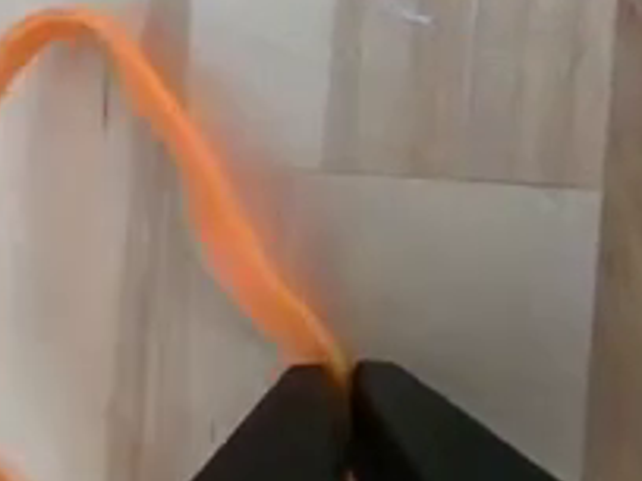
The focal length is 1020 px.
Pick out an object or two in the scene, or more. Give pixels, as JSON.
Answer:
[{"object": "orange rubber band", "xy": [42, 287]}]

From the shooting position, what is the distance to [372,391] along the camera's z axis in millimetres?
96

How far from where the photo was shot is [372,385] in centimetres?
9.8

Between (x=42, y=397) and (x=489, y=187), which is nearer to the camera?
(x=489, y=187)

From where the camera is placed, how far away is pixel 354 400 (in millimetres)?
100

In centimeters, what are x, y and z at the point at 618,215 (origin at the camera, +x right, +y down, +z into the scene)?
(2.6, -0.2, 9.2)

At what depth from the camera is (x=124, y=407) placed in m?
0.116

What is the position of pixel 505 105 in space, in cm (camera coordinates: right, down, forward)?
(1.7, -1.2, 9.5)

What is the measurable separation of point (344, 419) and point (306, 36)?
1.47 inches

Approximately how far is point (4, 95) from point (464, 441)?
0.066 meters

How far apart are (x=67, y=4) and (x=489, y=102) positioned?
0.048m

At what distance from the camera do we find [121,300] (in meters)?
0.114

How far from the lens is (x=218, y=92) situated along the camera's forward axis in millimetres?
106

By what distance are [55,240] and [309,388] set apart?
0.038 metres

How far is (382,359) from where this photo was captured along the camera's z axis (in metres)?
0.103

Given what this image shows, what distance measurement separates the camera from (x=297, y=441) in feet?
0.281

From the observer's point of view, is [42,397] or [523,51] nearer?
[523,51]
